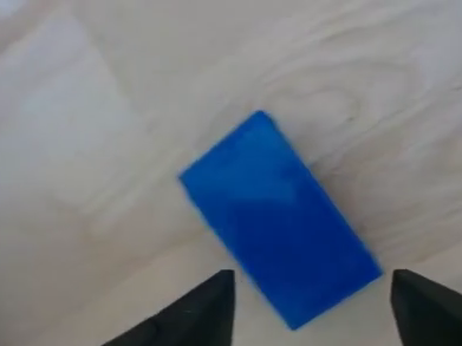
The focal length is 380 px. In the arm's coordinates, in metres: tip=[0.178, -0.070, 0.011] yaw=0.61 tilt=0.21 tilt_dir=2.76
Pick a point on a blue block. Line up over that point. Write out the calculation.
Blue block: at (279, 236)
Where the gripper would land: (311, 278)
Error right in the image ≈ -0.009 m
Error up in the image ≈ 0.013 m
Image right, in the arm's axes = (cos(yaw), sin(yaw)) = (cos(0.61), sin(0.61)) = (0.820, 0.573)
Image up, in the arm's axes = (-sin(yaw), cos(yaw)) = (-0.573, 0.820)
Move = error right * image right + error up * image up = -0.009 * (0.820, 0.573) + 0.013 * (-0.573, 0.820) = (-0.015, 0.006) m
Goal = tip + move = (0.178, -0.070) + (-0.015, 0.006) = (0.163, -0.064) m
Distance to move = sqrt((-0.015)^2 + 0.006^2) = 0.016 m
Lined up already (within 0.02 m)? 0.016 < 0.02, so yes
